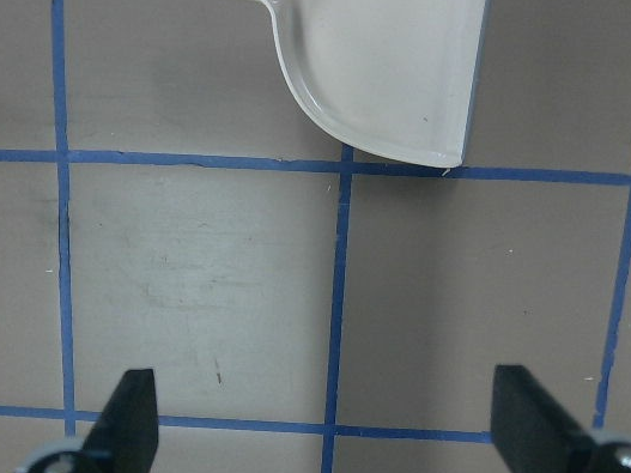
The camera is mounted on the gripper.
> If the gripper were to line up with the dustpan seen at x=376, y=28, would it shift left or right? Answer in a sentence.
Relative to the end effector, the dustpan seen at x=376, y=28 falls on the right.
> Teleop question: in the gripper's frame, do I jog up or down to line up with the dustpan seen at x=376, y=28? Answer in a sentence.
To aim directly at the dustpan seen at x=376, y=28, the end effector must shift, in its own frame, up.
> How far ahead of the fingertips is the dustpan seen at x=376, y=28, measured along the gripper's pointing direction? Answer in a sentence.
Measured along the approach axis, the fingertips are short of the dustpan seen at x=376, y=28 by 322 mm.
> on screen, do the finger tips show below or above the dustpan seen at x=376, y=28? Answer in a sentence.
The finger tips appear below the dustpan seen at x=376, y=28 in the image.
